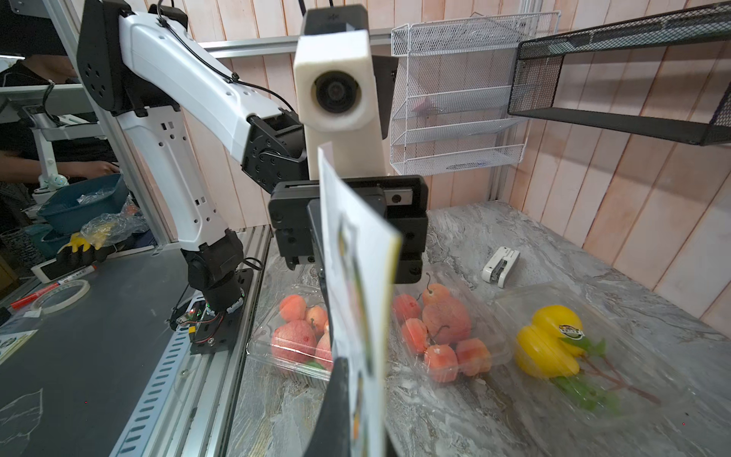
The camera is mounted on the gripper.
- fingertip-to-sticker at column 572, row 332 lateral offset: 27.6 centimetres to the right
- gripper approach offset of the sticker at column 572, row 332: 17.0 centimetres
